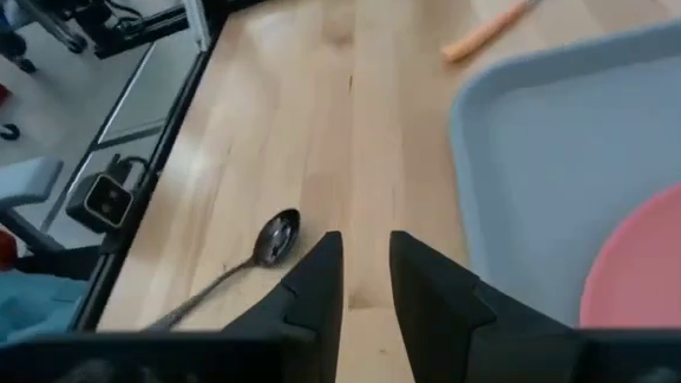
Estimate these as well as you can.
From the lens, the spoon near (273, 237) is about 30 cm away.
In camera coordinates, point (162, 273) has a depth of 34 cm.
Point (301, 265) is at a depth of 8 cm.
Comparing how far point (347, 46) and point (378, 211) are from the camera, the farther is point (347, 46).
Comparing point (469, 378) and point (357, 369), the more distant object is point (357, 369).
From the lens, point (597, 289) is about 19 cm away.
